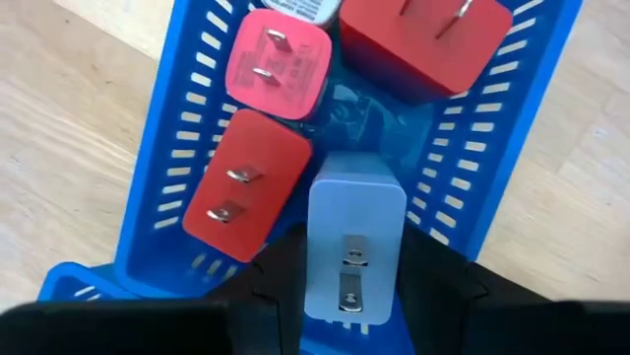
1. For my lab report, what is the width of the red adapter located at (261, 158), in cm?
2.7 centimetres
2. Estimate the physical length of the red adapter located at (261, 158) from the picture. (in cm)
4.6 centimetres
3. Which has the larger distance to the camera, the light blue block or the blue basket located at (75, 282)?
the blue basket
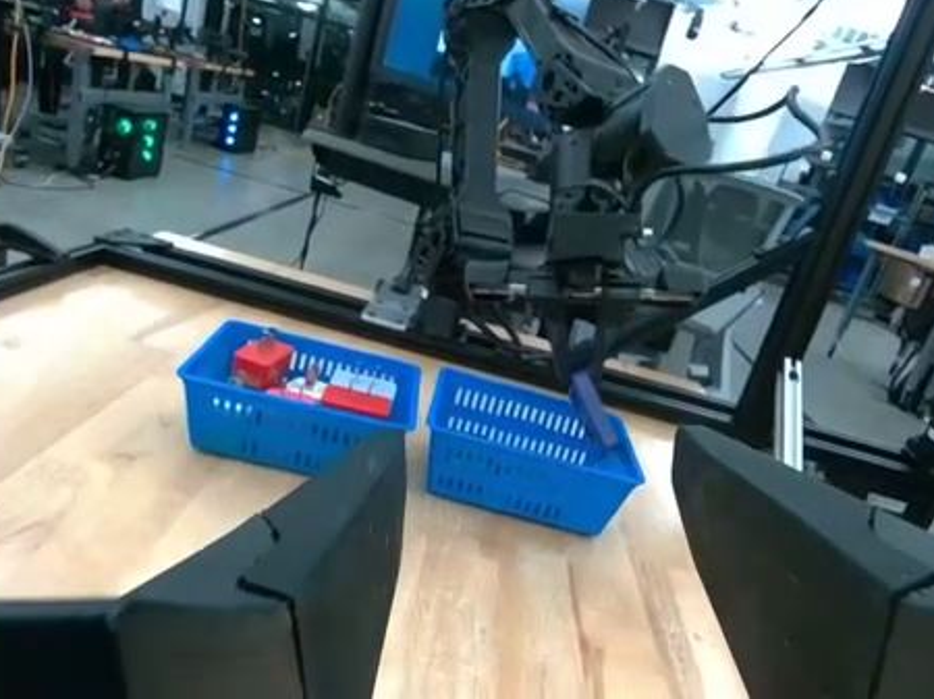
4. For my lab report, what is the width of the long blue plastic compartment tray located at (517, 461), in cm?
13.9 centimetres
